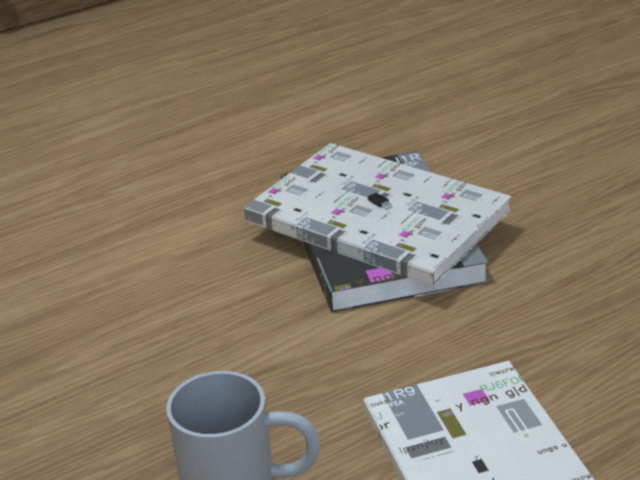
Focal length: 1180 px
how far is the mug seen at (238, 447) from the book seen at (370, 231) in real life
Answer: 334 mm
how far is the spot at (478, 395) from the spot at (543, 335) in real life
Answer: 110 mm
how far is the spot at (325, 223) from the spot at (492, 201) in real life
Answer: 162 mm
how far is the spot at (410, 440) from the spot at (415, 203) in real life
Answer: 300 mm
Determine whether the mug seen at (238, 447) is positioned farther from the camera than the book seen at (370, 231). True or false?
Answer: false
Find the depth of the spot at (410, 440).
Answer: 899 mm
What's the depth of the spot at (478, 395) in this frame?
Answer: 937 mm
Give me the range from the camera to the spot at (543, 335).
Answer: 1014 mm
